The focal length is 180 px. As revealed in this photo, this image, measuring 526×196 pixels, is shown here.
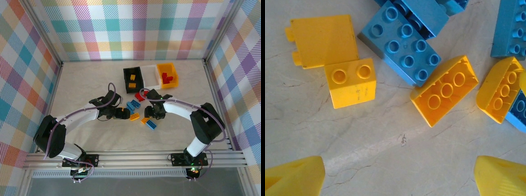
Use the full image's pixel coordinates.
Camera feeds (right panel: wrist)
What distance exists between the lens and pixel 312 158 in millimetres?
85

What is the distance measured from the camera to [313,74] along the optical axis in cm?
13.3

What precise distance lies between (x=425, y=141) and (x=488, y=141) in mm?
92

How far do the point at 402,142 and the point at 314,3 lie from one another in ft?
0.442

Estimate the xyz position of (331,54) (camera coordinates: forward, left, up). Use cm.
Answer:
(12.1, 4.3, 2.9)

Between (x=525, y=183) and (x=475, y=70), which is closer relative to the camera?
(x=525, y=183)

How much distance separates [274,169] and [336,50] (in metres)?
0.079

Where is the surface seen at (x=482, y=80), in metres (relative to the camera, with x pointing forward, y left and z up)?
(0.196, -0.098, 0.020)

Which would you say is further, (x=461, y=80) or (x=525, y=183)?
(x=461, y=80)

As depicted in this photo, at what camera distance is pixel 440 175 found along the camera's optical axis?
19.3cm

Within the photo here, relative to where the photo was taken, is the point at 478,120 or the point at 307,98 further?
the point at 478,120

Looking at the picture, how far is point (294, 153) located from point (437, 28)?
0.474ft

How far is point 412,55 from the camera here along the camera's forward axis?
0.139 meters

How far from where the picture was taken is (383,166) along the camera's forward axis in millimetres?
166

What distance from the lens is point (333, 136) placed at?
0.475ft

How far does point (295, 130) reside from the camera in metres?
0.134

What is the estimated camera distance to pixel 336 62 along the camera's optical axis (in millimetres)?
122
